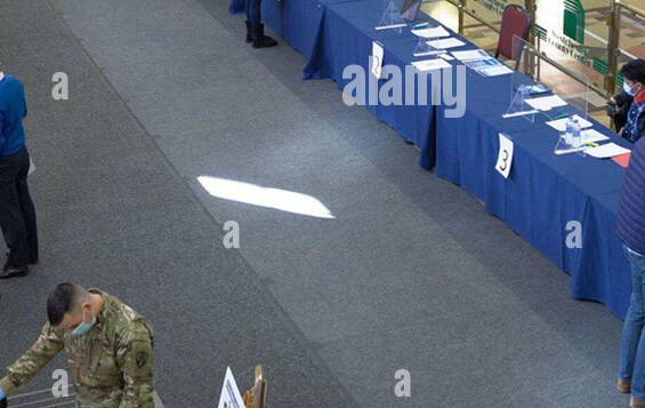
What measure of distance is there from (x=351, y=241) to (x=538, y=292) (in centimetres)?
147

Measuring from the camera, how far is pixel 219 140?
1168 centimetres

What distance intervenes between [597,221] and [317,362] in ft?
6.41

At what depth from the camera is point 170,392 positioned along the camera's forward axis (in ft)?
26.7

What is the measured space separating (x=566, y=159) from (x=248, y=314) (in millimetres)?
2363

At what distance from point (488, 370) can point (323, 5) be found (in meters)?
5.30

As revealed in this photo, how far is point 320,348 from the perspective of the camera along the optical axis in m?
8.57

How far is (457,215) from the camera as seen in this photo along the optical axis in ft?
33.5

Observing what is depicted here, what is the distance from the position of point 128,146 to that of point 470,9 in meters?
3.85

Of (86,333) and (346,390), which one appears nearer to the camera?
(86,333)

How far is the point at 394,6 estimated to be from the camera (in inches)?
472

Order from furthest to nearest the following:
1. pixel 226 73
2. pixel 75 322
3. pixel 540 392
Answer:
pixel 226 73 > pixel 540 392 > pixel 75 322

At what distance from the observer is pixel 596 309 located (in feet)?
29.0

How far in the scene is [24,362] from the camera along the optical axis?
260 inches

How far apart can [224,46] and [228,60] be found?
0.44 meters

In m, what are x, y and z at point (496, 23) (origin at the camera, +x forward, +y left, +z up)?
(13.61, -1.72, 1.79)

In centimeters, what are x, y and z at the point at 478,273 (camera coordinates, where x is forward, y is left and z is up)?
(936, -106, -47)

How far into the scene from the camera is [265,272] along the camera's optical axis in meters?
9.48

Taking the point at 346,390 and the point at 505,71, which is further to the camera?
the point at 505,71

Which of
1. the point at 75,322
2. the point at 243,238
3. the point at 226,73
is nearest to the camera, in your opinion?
the point at 75,322

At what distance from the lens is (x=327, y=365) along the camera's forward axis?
8385 mm

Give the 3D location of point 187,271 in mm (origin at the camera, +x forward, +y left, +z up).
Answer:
(9523, 912, -455)
